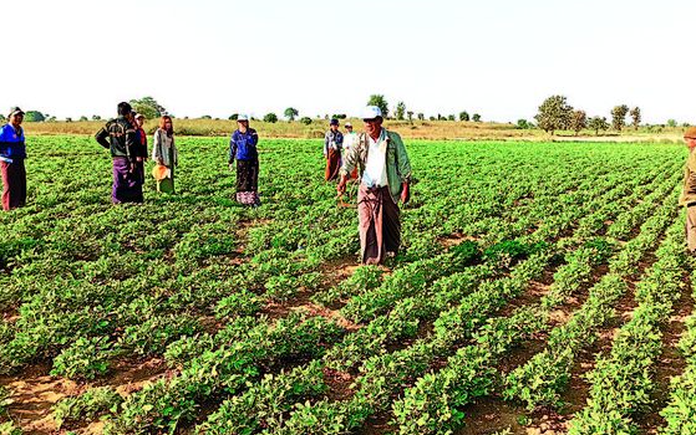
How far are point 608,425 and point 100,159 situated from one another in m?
19.7

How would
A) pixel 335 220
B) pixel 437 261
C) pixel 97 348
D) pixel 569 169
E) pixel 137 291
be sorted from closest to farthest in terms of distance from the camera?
pixel 97 348
pixel 137 291
pixel 437 261
pixel 335 220
pixel 569 169

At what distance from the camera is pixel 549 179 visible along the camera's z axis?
17.6 m

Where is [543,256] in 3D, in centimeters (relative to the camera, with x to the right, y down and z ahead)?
(281, 56, 760)

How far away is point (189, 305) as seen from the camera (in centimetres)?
556

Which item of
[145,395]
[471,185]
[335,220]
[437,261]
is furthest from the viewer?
[471,185]

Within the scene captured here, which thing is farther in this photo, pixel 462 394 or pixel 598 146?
pixel 598 146

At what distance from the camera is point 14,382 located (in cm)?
420

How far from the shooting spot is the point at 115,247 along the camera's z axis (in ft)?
24.9

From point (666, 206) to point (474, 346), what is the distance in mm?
10081

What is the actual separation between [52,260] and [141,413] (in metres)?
4.08

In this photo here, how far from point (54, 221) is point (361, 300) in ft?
19.9

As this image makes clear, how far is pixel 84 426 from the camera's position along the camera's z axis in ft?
11.9

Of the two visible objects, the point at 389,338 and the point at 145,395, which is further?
the point at 389,338

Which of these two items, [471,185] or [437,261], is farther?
[471,185]

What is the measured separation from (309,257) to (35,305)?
3.33 meters

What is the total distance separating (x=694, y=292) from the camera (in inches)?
247

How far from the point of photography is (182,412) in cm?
361

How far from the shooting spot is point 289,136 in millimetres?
48480

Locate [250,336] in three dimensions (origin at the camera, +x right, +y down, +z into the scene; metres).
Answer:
(-0.86, 1.06, 4.69)

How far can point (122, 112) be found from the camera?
9.50 m

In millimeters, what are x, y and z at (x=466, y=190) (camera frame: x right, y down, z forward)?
(3177, -718, 14197)

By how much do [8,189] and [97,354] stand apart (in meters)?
6.77
